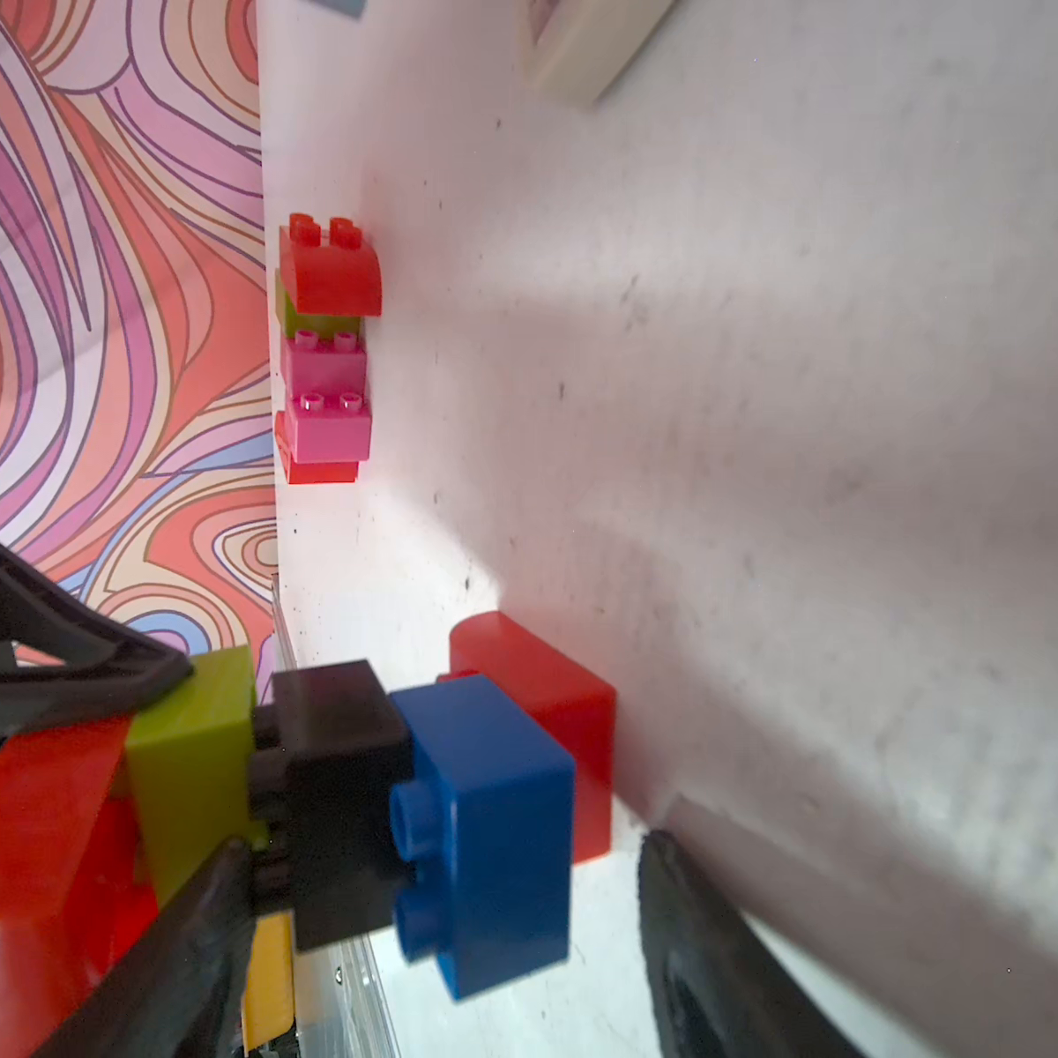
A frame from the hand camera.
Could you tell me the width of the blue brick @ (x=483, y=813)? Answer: 26 millimetres
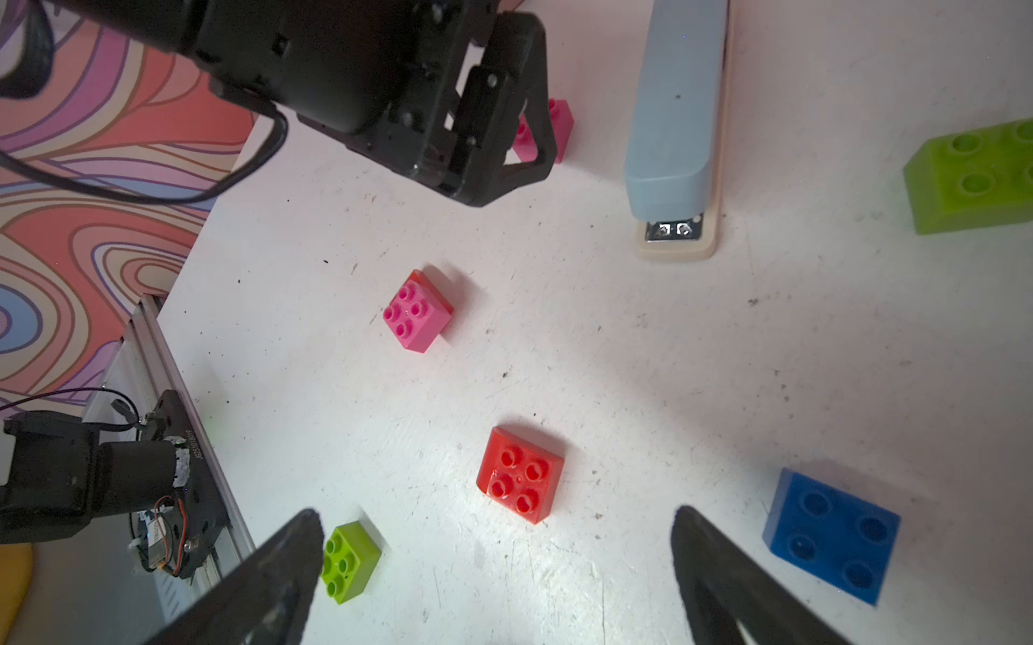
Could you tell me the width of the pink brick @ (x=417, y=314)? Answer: 38 millimetres
